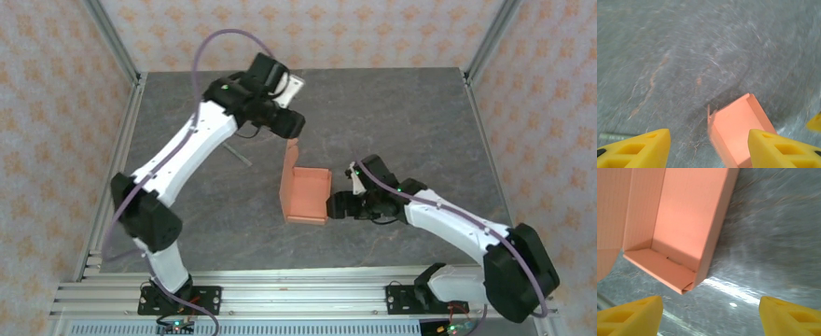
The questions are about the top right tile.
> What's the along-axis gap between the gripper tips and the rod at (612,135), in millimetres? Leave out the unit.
155
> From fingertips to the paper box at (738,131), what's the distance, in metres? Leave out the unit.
0.253
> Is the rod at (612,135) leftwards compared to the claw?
yep
